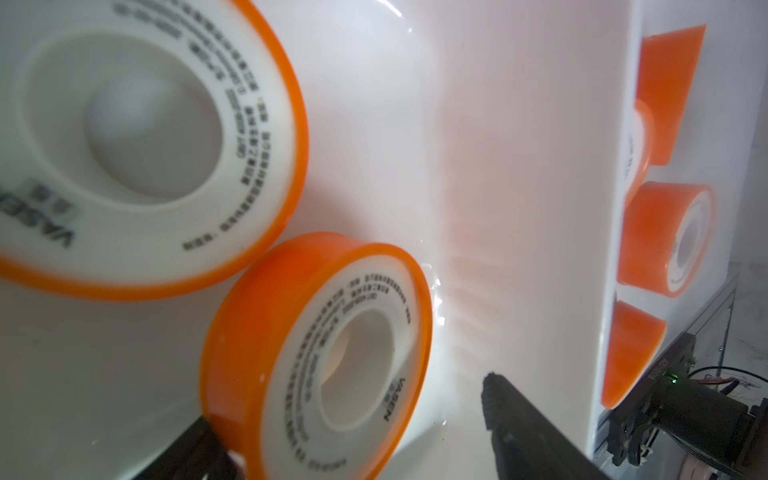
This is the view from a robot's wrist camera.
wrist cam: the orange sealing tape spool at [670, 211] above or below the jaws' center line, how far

1.1 inches up.

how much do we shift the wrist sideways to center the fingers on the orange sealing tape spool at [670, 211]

6.8 inches right.

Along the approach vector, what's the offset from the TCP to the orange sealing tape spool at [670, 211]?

3.4 inches.

